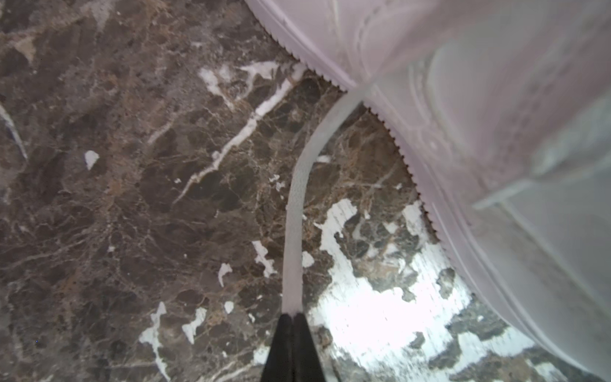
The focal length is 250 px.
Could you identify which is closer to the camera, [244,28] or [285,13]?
[285,13]

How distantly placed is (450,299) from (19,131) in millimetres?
267

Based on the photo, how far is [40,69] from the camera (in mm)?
138

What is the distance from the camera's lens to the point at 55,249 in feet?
0.473

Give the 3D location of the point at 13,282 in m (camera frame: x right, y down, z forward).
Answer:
(-0.187, 0.055, 0.147)

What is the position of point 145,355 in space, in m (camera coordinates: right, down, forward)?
(-0.097, 0.093, 0.145)

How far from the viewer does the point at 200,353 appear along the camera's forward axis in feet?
0.470

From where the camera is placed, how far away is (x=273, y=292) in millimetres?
139

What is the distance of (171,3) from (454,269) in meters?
0.205

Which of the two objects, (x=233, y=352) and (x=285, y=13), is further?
(x=233, y=352)

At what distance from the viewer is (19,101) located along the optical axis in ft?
0.459

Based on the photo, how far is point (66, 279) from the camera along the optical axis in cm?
14.5

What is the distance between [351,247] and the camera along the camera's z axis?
136 mm

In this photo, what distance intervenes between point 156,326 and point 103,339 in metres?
0.036

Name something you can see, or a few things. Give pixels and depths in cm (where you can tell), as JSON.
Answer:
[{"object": "white shoe", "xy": [482, 81]}, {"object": "marble-patterned table", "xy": [101, 195], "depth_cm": 14.1}, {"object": "flat pale lace", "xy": [297, 211]}]

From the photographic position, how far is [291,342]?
0.077 m

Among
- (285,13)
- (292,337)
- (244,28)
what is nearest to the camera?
(292,337)

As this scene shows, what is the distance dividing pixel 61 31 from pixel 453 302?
0.264m
